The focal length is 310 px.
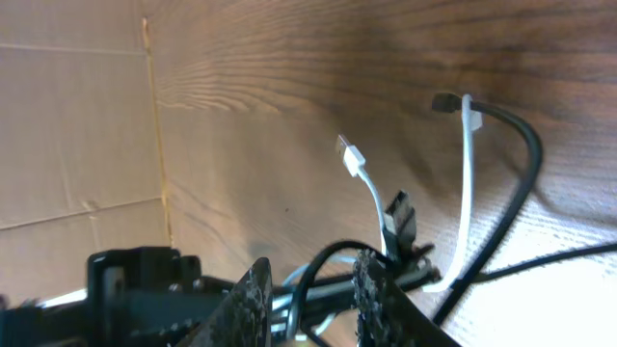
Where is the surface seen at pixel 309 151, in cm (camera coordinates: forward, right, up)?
(33.5, 0.5, 2.2)

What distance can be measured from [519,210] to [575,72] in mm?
79

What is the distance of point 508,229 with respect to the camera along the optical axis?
0.629 ft

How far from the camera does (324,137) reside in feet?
1.026

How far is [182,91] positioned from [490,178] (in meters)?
0.590

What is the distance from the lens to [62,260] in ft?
2.467

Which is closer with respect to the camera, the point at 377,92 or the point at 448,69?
the point at 448,69

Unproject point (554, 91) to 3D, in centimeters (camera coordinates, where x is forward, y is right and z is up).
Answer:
(16.3, 13.1, 4.3)

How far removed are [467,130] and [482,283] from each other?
4.09 inches

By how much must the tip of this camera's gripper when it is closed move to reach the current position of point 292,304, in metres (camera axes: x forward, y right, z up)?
(0.048, -0.006, -0.026)

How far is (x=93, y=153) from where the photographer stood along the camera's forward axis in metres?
0.747

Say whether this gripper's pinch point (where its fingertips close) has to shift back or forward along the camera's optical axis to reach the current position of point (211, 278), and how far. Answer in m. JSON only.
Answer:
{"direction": "forward", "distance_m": 0.108}

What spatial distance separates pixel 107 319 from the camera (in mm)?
158

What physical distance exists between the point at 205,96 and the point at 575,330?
0.533 meters

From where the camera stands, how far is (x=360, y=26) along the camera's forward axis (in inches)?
10.08

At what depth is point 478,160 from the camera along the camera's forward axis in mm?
199

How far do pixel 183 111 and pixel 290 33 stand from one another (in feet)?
1.288

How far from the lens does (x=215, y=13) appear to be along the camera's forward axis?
1.507 ft

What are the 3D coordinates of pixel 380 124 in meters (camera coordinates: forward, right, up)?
(0.256, 0.061, 0.039)

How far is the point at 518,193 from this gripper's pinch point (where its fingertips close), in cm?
15.6

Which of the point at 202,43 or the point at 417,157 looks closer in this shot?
the point at 417,157

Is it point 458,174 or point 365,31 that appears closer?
point 458,174

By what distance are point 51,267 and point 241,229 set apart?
1.877ft

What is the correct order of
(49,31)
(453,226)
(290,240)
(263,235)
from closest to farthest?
1. (453,226)
2. (290,240)
3. (263,235)
4. (49,31)

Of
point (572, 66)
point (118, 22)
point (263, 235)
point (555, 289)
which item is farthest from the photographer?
point (118, 22)

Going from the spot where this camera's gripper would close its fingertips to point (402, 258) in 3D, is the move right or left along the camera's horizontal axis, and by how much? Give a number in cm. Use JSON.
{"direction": "right", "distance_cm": 5.2}

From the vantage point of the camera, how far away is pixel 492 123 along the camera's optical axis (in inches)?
7.46
